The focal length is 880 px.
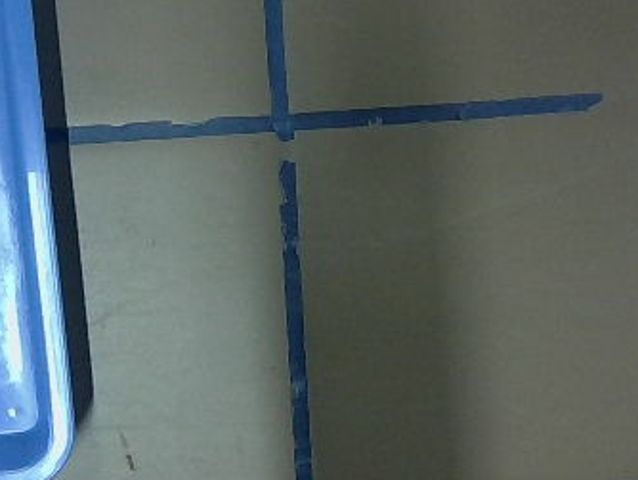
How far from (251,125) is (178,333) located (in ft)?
0.420

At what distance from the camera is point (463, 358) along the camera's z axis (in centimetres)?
53.4

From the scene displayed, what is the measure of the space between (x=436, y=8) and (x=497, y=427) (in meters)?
0.250

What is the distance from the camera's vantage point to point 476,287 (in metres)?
0.527

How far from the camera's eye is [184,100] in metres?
0.492

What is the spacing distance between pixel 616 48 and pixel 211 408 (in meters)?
0.314

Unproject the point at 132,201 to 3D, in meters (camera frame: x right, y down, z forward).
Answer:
(-0.106, -0.022, 0.497)

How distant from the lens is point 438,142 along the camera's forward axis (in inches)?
20.11

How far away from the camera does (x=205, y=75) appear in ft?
1.609

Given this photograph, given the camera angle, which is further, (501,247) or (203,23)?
(501,247)

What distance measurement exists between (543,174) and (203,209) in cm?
19.8

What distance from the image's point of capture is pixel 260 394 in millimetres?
524

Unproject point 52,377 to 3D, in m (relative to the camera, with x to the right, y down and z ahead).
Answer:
(-0.147, 0.076, 0.483)

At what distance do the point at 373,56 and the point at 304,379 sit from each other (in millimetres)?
192

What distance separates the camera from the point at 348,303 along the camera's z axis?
521 mm

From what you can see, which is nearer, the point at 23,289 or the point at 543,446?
the point at 23,289

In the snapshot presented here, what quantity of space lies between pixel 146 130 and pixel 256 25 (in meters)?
0.086

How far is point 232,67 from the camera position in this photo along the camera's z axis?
49.1 cm

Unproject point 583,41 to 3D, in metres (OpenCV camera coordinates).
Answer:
(0.151, -0.114, 0.510)

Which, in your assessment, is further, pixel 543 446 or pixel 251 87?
pixel 543 446

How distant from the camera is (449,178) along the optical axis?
51.5cm
